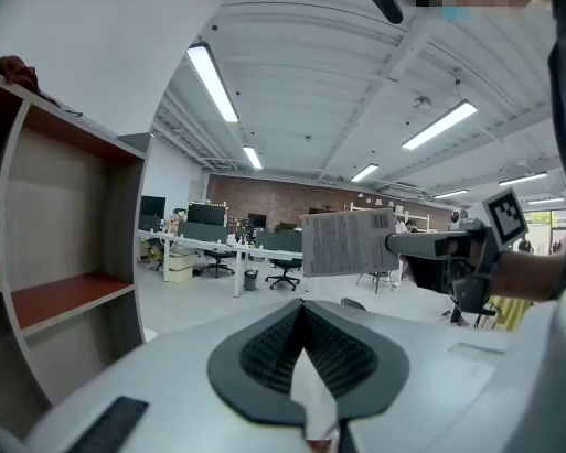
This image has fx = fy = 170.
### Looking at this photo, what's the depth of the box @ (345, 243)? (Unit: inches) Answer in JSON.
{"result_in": 8.8}

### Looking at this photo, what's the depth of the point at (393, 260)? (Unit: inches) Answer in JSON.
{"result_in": 7.9}

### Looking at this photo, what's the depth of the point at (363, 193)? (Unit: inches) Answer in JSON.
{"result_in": 184.0}

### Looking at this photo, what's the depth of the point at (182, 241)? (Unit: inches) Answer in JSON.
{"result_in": 95.0}

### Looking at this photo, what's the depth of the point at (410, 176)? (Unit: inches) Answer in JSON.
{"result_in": 154.5}

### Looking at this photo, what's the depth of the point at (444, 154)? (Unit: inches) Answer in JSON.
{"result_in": 92.3}

